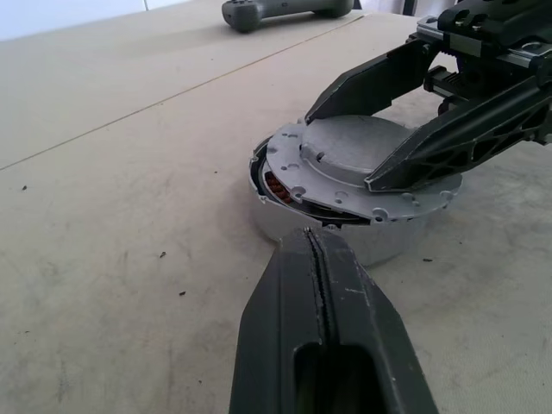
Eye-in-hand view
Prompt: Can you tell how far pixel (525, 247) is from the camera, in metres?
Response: approximately 0.169 m

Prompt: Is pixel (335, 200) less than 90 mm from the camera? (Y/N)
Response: N

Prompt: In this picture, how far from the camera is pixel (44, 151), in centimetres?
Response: approximately 25.0 cm

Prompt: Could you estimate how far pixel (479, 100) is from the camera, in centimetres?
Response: approximately 13.1 cm

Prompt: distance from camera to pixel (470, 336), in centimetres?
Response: approximately 13.1 cm

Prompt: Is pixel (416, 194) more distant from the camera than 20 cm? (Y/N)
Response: N

